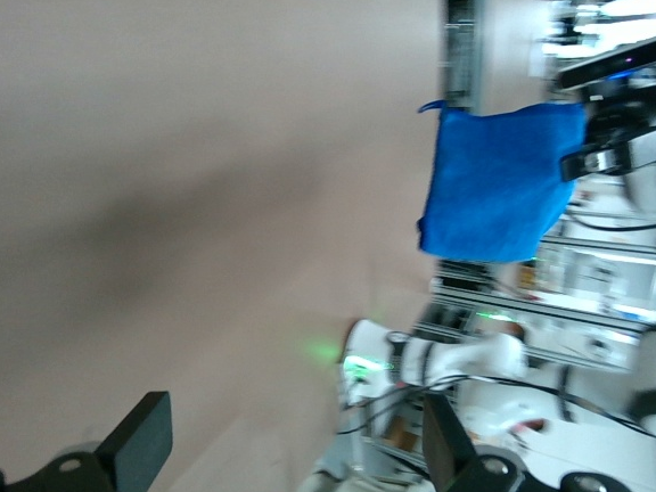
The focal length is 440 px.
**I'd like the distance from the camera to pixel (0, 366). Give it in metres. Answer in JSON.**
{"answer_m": 0.424}

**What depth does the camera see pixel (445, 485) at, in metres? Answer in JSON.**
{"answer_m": 0.115}

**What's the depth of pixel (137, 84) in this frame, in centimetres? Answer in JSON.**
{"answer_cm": 51.9}

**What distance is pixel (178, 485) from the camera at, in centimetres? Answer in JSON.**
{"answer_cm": 65.0}

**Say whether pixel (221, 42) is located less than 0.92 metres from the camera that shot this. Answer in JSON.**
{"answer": true}

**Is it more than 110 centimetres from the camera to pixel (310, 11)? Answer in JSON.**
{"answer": false}

